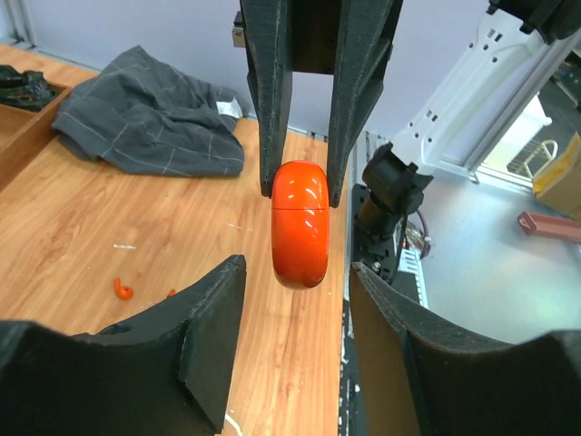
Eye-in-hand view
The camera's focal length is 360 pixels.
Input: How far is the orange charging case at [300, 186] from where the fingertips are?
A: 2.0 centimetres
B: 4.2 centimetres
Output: B
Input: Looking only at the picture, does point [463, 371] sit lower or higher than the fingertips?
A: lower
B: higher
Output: A
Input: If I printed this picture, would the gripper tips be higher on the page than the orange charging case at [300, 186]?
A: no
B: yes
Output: A
